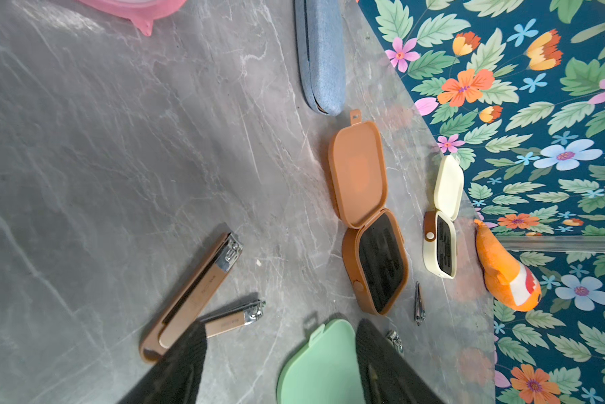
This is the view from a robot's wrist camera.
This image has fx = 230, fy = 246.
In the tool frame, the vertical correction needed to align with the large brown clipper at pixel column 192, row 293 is 30 mm down.
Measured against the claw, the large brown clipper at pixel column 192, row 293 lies left.
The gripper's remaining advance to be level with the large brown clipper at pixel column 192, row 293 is 46 mm.
